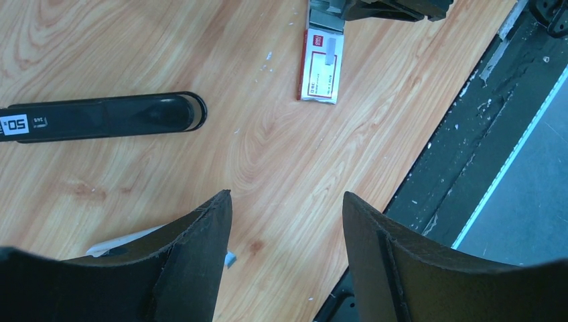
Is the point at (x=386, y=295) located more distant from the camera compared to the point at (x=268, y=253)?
Nope.
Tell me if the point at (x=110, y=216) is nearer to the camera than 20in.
Yep.
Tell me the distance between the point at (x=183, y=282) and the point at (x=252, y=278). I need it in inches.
approx 10.3in
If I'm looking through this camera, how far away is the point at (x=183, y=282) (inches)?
About 3.1in from the camera.
